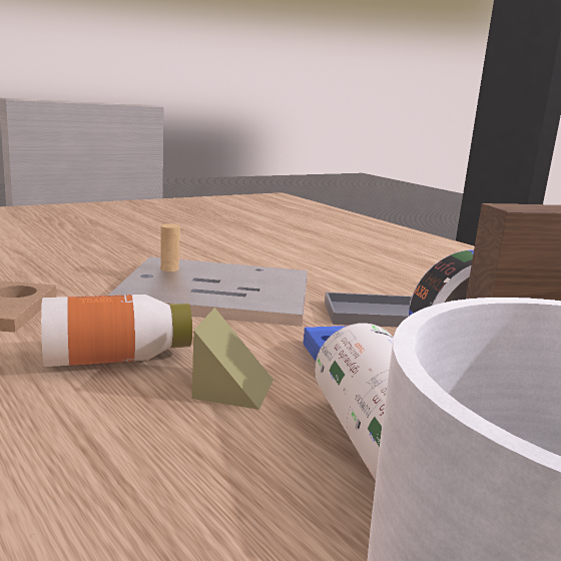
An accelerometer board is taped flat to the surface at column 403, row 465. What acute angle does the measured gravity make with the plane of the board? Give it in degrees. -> 1°
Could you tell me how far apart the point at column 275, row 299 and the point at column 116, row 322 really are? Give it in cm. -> 16.8 centimeters
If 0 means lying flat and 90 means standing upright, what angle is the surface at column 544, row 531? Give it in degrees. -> 90°
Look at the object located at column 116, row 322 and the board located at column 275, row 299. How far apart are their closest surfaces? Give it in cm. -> 6.0 centimeters
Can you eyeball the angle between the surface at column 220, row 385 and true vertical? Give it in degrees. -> 0°
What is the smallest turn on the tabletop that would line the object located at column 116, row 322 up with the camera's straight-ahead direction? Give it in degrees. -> 71°
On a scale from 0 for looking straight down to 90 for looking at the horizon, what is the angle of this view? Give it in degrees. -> 73°
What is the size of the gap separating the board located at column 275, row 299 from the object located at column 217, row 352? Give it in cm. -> 9.4 centimeters
